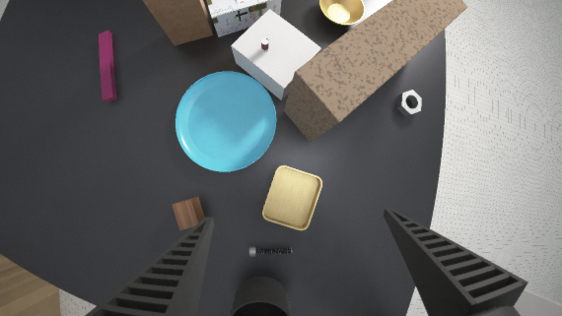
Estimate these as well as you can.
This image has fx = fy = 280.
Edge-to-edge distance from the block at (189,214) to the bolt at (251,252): 8.1 cm
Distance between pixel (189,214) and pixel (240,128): 15.2 cm
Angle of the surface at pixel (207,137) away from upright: 90 degrees
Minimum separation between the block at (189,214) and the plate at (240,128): 4.8 cm
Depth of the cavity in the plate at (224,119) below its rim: 1.3 cm
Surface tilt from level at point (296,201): 0 degrees
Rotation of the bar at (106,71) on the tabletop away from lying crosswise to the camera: 76 degrees
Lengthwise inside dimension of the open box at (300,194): 8.1 cm
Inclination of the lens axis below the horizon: 86 degrees
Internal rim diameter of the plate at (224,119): 15.6 cm
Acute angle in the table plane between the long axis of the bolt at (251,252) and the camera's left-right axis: 1 degree
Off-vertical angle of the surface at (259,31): 90 degrees
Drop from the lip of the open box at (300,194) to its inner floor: 2.4 cm
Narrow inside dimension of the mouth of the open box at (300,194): 6.8 cm
